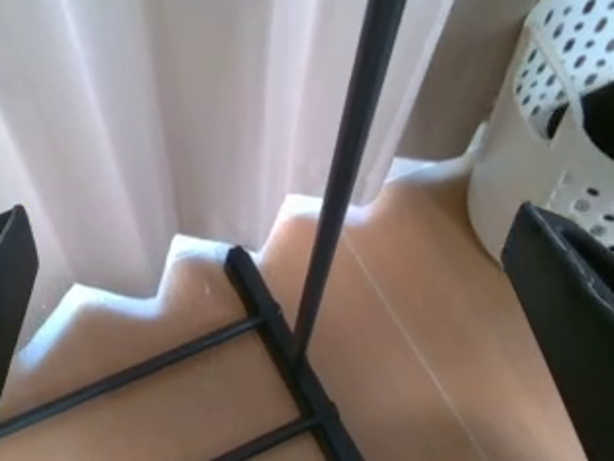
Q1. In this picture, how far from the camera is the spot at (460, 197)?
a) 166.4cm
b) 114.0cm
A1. b) 114.0cm

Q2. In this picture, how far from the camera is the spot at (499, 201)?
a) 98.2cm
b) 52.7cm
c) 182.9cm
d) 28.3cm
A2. a) 98.2cm

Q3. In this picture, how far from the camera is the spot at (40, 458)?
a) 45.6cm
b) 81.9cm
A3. b) 81.9cm

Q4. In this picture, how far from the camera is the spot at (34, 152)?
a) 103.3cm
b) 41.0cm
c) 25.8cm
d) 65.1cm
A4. d) 65.1cm

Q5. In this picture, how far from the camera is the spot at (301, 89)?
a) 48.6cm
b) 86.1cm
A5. b) 86.1cm

